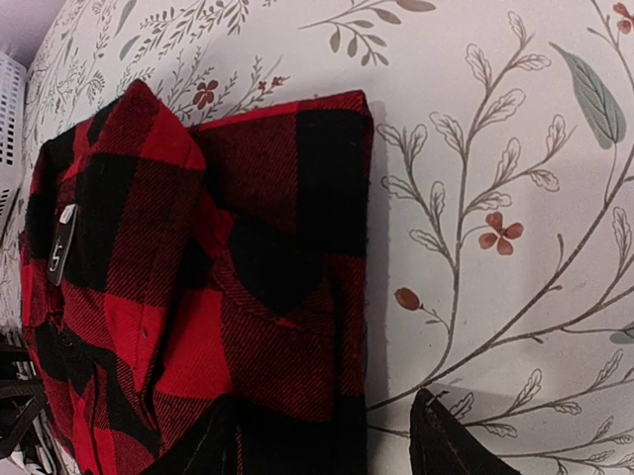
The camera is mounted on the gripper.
What's the depth of the flannel in this frame?
[1] 4.9 centimeters
[2] 8.4 centimeters
[3] 2.9 centimeters
=> 2
Is the flannel right of the gripper or left of it?
[1] left
[2] right
=> 1
In the end effector frame, what up/down move lines me up with the flannel?
[1] 2.6 centimeters down
[2] 2.6 centimeters up
=> 2
